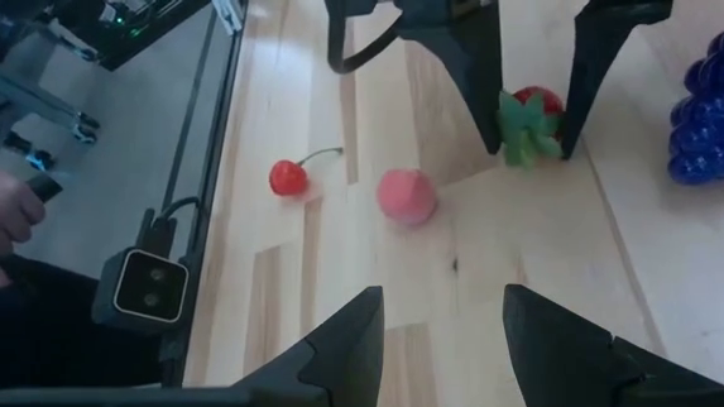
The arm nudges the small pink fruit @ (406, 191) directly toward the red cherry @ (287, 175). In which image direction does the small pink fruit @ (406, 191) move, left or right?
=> left
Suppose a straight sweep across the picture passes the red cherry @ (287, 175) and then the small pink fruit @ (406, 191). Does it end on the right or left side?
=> right
